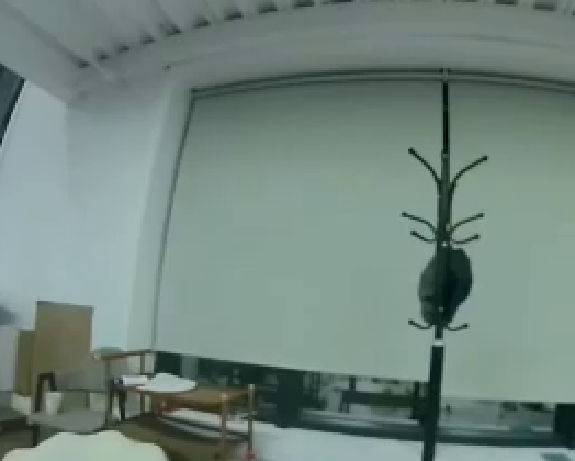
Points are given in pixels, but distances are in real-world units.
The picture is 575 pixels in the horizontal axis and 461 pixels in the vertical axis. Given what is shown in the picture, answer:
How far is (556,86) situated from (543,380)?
1.747 metres

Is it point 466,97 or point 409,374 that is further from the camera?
point 466,97

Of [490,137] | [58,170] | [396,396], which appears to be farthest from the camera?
[58,170]

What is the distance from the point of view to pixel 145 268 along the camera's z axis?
6.695 ft

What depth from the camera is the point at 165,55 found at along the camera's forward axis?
7.457ft

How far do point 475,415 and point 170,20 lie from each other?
3.199m

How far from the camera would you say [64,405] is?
1.550 meters

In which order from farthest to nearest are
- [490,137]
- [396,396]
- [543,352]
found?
[396,396]
[490,137]
[543,352]

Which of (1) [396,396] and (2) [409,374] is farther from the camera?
(1) [396,396]

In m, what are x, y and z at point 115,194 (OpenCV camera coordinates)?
(-1.138, -0.267, 2.191)

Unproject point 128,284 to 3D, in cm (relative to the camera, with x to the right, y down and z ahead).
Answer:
(-96.6, 29.2, 195.4)

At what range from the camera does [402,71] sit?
195.8cm

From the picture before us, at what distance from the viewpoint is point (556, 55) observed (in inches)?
58.33

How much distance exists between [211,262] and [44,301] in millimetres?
1320

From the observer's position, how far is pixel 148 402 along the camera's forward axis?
1684mm

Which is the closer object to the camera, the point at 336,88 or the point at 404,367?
the point at 404,367

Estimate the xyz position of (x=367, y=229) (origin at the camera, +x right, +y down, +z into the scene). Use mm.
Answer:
(425, -14, 1757)

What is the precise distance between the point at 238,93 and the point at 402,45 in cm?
112.1

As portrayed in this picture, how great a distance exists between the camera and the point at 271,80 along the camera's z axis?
88.97 inches

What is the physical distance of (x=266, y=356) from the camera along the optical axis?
1741 millimetres

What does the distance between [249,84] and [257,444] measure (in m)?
2.232

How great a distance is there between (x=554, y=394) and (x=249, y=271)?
178.9cm

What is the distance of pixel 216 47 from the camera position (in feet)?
6.944
